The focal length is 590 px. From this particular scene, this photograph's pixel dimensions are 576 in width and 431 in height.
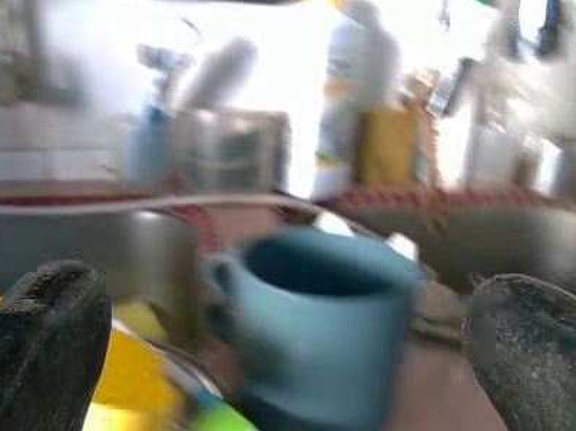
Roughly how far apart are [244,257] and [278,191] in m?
0.393

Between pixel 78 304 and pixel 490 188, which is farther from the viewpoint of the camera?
pixel 490 188

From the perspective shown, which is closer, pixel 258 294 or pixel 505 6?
pixel 258 294

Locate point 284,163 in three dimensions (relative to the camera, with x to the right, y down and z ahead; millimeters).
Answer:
(-6, -57, 647)

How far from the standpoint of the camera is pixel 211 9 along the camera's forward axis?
64.9 centimetres

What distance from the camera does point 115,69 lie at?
64.4 centimetres

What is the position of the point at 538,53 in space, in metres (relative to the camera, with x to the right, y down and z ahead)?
(0.220, -0.143, 0.535)

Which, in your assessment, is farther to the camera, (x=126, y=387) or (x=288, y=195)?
(x=288, y=195)

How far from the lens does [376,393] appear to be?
248 mm

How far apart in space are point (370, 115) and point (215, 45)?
20.0 centimetres

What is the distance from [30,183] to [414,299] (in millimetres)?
540

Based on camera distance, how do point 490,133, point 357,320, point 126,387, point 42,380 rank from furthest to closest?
point 490,133 → point 357,320 → point 126,387 → point 42,380

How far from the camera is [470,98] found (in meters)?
0.685

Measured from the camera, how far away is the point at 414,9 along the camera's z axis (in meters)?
0.700

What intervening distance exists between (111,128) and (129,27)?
0.371 ft

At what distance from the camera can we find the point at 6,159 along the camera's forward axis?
647 mm

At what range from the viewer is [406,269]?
0.267 meters

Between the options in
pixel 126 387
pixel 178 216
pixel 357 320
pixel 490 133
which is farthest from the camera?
pixel 490 133

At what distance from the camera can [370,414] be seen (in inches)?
9.95

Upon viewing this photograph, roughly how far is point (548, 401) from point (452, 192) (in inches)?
26.14

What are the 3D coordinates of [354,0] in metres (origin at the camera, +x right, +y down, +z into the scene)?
(0.074, -0.246, 0.682)

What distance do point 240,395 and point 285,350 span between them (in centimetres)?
4.5

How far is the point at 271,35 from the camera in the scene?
67.2cm
